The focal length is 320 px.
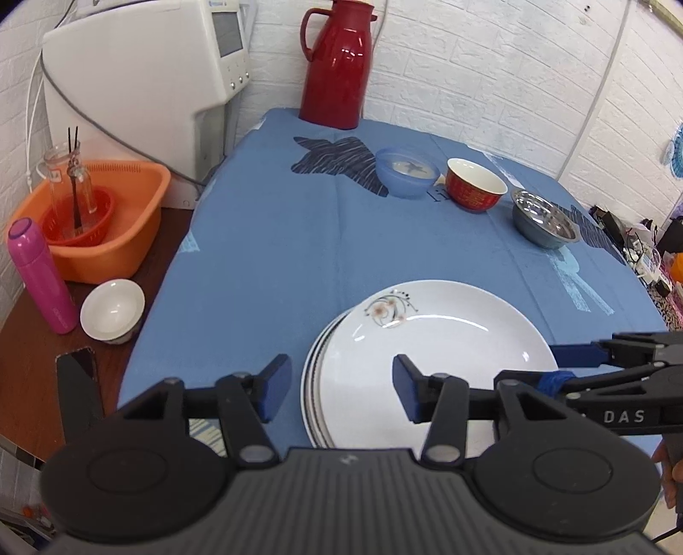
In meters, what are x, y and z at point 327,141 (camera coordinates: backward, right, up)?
(-0.553, -0.047, 0.265)

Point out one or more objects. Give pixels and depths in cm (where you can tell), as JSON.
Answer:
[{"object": "red bowl", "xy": [474, 184]}, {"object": "orange basin", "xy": [135, 238], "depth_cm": 41.2}, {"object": "pink bottle", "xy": [41, 273]}, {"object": "white appliance", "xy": [141, 81], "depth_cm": 39.3}, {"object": "steel bowl", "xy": [544, 218]}, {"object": "red thermos", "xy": [337, 64], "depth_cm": 53.3}]

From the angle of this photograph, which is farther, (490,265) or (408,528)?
(490,265)

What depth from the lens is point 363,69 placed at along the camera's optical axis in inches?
22.25

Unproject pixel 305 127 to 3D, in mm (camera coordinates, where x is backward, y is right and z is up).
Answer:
(-593, -96, 322)

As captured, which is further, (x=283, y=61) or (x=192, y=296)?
(x=283, y=61)

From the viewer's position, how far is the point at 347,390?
0.661 feet

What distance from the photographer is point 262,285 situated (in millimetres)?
285

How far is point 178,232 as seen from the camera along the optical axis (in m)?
0.556

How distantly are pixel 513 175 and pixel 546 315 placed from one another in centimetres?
50.5

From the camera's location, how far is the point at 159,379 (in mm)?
199

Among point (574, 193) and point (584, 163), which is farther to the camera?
point (574, 193)

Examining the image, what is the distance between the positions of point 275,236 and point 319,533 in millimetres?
321

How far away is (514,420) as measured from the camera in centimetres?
6.9

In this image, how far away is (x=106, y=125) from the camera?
0.434 metres

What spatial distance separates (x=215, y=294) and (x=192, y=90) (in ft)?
1.378

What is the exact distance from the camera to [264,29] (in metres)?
0.535

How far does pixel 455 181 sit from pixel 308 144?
0.862ft
